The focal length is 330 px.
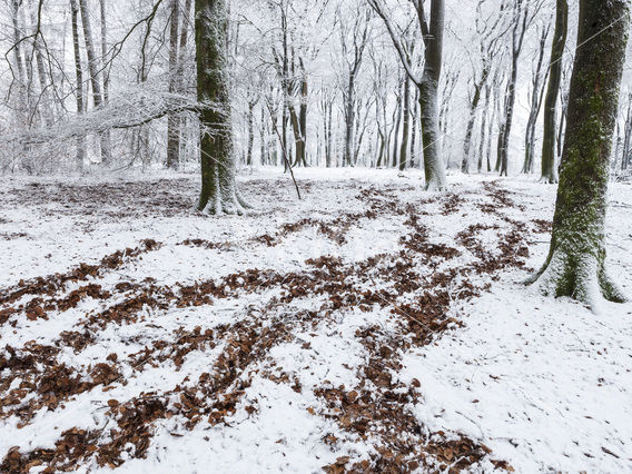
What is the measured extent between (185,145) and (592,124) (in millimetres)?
6955

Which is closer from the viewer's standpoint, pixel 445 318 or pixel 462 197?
pixel 445 318

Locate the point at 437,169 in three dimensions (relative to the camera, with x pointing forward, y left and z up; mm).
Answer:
(10100, -3717, 2056)

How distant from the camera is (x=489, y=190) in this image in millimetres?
10744

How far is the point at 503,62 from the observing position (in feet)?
66.0

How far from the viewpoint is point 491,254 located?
5061mm

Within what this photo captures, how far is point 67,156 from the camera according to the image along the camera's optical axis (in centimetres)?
635

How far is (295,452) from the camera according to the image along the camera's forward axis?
1.81 m

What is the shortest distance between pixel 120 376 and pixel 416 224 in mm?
5781

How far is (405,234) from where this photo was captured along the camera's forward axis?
612cm

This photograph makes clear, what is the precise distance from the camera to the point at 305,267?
4.59 meters

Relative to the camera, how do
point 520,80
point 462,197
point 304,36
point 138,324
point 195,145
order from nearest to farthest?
point 138,324, point 195,145, point 462,197, point 304,36, point 520,80

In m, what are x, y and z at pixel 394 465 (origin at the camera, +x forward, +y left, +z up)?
(1.73, -0.41, -1.20)

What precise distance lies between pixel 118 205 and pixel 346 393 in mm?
7218

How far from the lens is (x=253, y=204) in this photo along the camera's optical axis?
765 cm

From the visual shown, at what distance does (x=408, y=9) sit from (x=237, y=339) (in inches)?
651

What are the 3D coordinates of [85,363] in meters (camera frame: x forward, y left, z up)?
(2.43, 1.72, -0.94)

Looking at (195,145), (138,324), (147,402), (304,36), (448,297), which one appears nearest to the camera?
(147,402)

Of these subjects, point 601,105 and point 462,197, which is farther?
point 462,197

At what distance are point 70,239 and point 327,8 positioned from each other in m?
17.3

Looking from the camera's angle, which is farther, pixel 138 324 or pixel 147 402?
pixel 138 324

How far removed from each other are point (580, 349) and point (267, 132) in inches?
922

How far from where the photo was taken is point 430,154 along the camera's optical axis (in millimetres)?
9885
